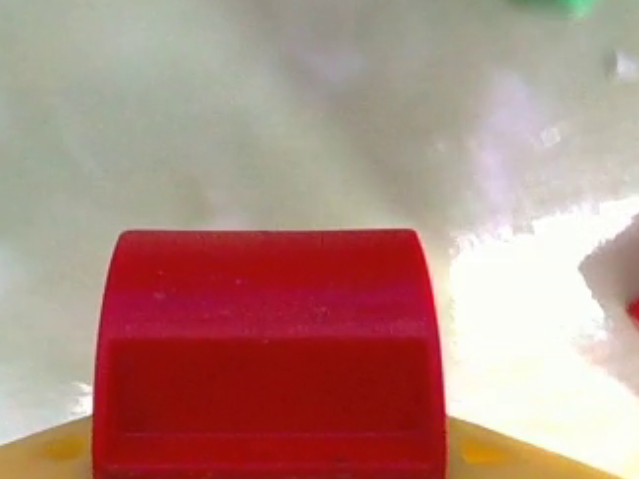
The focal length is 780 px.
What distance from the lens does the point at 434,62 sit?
10.5 cm

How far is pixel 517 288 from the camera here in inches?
4.51

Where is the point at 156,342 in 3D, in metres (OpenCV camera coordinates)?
(-0.015, 0.009, 0.069)

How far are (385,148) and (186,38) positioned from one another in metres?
0.031

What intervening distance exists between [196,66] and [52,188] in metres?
0.027

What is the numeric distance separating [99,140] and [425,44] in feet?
0.152

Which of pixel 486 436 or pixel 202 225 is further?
pixel 202 225

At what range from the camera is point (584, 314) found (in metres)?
0.116

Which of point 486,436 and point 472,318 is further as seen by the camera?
point 472,318

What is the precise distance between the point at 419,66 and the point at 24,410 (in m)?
0.076

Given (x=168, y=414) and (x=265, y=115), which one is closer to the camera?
(x=168, y=414)

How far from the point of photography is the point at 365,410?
0.234 feet

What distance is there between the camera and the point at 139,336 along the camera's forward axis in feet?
0.227

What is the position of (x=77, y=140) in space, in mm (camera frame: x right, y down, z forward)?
(-33, -14, 104)

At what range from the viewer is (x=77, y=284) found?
0.110m

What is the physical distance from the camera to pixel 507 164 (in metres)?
0.109

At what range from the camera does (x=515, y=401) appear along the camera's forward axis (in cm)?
12.0

